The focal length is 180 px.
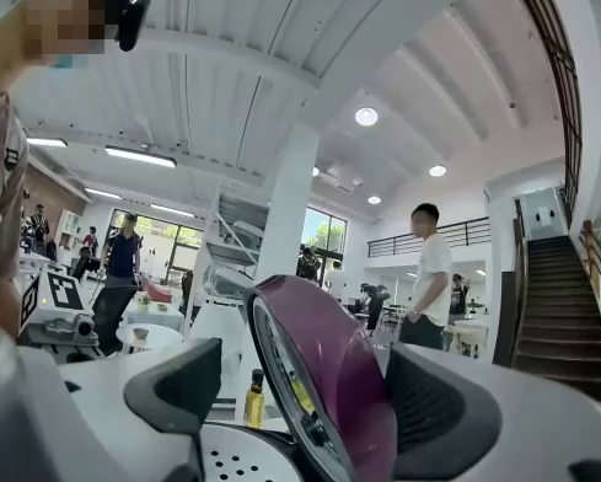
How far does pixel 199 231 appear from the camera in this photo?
636.4 centimetres

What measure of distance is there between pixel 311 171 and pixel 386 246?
6.80 metres

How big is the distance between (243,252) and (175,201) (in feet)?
14.27

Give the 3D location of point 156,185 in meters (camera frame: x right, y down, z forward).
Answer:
(-3.424, -1.373, 3.738)

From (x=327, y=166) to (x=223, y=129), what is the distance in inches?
223.35

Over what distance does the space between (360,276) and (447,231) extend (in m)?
3.85

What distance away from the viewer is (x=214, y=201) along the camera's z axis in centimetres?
143.0

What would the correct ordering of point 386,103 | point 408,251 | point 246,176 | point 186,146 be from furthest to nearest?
point 408,251 → point 386,103 → point 246,176 → point 186,146

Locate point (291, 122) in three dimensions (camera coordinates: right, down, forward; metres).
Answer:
(-0.100, -1.331, 1.900)

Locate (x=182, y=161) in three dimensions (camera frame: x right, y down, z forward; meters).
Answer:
(-1.915, -1.310, 2.635)

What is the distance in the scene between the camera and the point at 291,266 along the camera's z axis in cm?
135.6

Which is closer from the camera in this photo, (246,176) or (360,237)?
(246,176)

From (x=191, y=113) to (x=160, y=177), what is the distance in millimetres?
2339

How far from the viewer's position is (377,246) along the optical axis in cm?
765.2

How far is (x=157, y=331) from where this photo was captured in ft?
3.81

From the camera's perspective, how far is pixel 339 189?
25.702 ft

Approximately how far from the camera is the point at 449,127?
14.565ft

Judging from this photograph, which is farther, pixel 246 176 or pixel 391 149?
pixel 391 149

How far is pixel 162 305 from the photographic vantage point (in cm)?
193.8

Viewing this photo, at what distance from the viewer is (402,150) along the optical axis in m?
5.88

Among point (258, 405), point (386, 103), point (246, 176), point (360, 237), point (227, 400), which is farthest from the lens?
point (360, 237)

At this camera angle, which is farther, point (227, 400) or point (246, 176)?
point (246, 176)

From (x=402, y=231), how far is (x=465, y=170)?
3.35 meters
